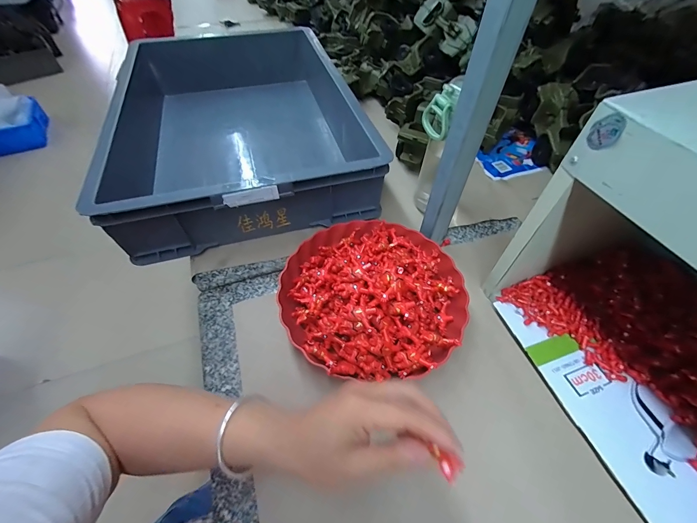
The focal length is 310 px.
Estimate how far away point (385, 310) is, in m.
0.371
